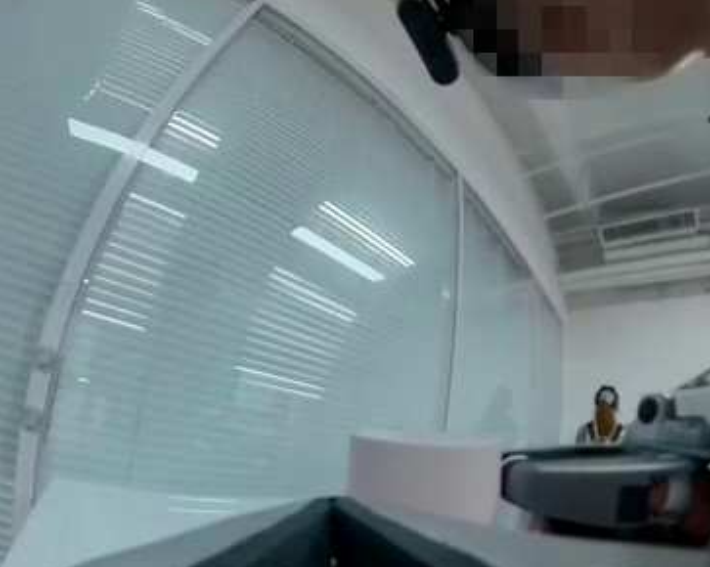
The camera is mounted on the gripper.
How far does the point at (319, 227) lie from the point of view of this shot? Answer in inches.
approximately 34.2 in
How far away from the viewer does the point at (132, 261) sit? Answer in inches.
approximately 19.6 in
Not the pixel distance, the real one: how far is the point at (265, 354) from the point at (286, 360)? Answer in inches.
approximately 2.4 in
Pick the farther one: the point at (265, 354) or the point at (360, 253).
the point at (360, 253)
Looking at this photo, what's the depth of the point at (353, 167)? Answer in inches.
approximately 41.2 in
